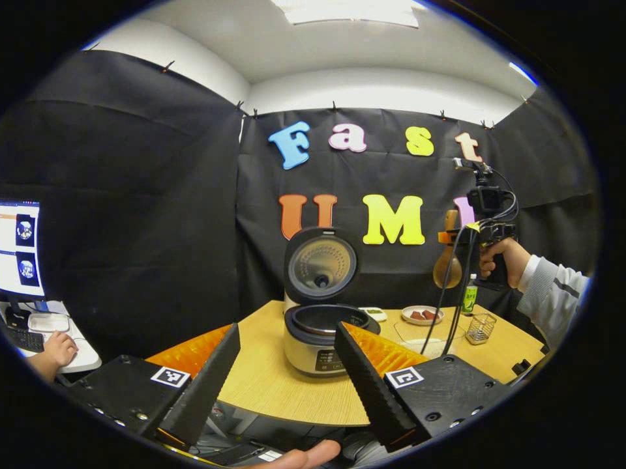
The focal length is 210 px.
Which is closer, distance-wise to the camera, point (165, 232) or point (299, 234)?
point (299, 234)

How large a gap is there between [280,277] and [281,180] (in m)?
0.59

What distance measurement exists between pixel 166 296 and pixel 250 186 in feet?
2.53

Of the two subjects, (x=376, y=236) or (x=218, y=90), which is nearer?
(x=376, y=236)

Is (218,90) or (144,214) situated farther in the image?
(218,90)

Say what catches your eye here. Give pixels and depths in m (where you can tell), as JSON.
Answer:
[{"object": "green bottle", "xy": [469, 297]}, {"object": "monitor", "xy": [13, 248]}, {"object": "glass bowl", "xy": [420, 339]}, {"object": "wire chopstick holder", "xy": [480, 327]}, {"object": "round wooden table", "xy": [270, 382], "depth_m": 0.334}, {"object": "rice cooker", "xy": [317, 339], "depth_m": 0.360}]

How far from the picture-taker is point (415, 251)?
0.96 m

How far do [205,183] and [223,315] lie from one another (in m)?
0.79

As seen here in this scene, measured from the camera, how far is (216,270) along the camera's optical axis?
94.7 centimetres

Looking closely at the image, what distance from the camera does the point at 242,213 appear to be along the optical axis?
1070 millimetres

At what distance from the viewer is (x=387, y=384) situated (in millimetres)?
65

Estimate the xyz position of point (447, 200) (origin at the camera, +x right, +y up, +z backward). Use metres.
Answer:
(0.723, 0.207, -0.933)

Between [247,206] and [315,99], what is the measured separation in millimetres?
1241

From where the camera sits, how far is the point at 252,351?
46.2 centimetres

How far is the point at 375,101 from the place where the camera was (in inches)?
48.55

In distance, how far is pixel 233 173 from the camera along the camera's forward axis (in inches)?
41.44

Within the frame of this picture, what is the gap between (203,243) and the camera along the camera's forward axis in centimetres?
88.7

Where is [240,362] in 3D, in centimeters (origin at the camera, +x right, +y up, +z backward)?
(-16.9, -35.9, -39.9)
